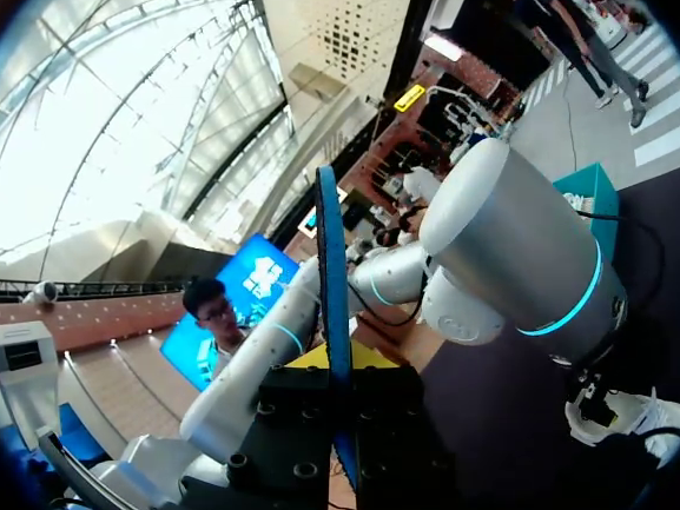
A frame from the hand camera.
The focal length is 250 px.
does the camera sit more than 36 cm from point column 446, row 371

yes

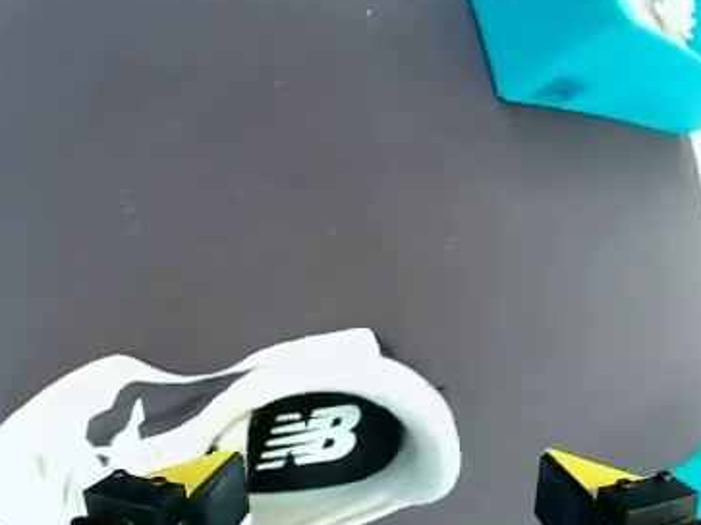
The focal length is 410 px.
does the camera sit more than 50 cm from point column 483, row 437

no

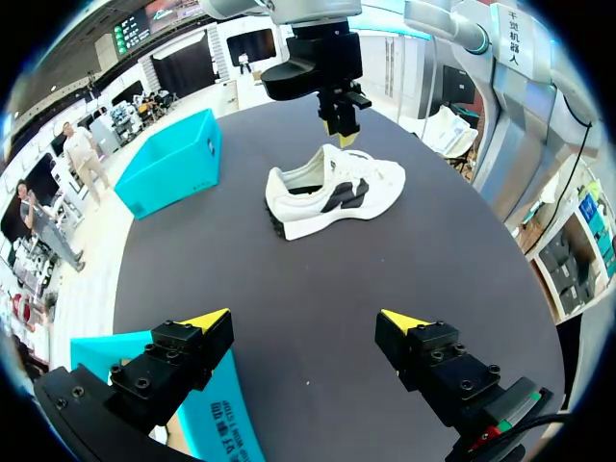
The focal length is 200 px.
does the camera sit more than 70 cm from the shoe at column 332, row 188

no

